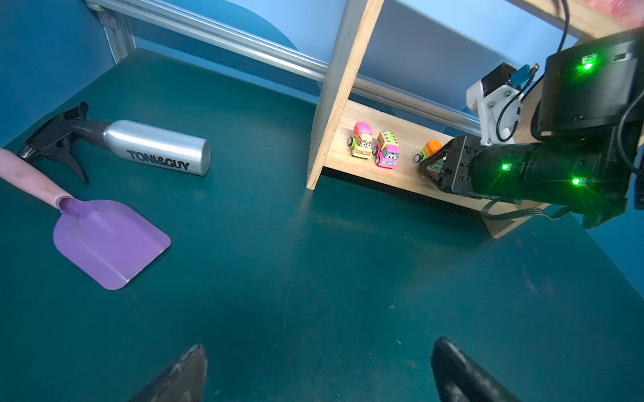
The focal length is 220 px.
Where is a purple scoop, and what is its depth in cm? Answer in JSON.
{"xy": [104, 236], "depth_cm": 22.0}
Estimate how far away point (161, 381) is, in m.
0.07
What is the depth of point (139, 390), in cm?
18.1
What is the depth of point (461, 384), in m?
0.07
